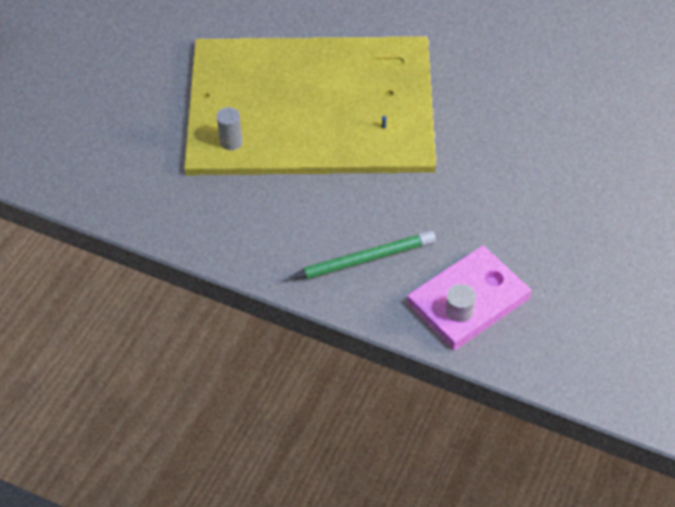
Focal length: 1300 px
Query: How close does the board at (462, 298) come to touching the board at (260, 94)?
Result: ~3.7 inches
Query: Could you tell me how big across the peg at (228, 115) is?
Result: ~0.8 inches
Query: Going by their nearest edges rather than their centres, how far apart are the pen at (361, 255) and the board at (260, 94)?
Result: ~2.7 inches
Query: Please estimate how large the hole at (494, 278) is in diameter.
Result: ~0.6 inches
